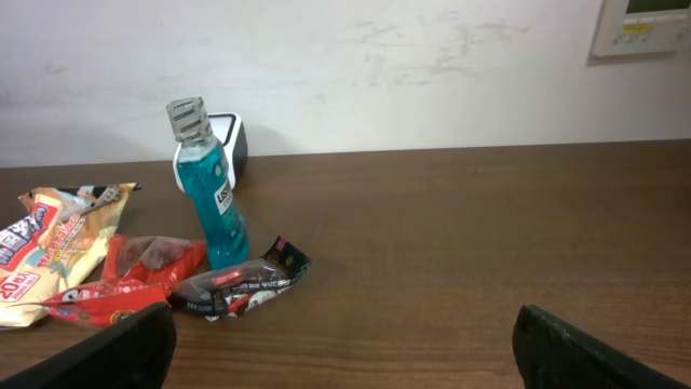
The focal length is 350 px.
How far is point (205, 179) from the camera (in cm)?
31.2
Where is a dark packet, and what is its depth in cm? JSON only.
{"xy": [219, 293], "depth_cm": 30.9}
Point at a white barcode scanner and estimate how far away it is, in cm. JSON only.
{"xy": [227, 122], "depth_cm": 55.5}
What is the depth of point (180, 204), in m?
0.509
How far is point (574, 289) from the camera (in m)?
0.315
